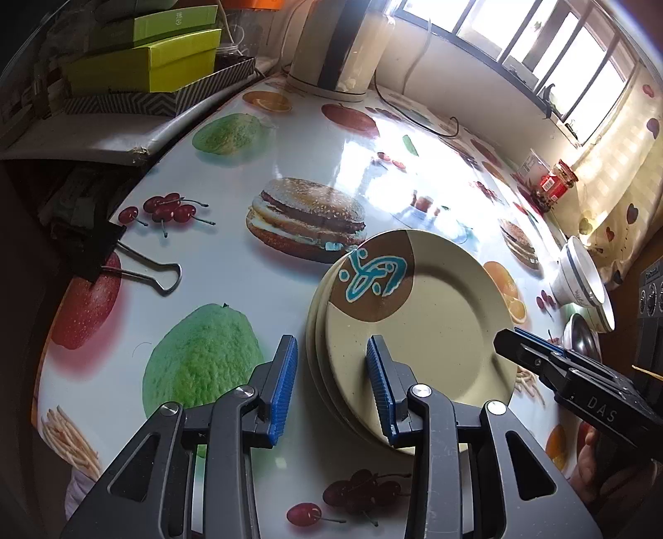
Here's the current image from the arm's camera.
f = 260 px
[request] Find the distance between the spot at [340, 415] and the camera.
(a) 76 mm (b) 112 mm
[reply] b
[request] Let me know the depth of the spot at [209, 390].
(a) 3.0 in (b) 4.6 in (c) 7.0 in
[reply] b
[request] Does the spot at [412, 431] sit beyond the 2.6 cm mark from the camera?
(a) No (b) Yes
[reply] b
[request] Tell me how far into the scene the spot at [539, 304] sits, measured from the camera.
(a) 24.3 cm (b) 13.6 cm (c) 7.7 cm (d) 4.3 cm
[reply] a
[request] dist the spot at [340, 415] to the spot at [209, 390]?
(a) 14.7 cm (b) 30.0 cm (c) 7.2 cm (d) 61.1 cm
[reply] c
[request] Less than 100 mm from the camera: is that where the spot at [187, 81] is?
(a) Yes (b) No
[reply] b
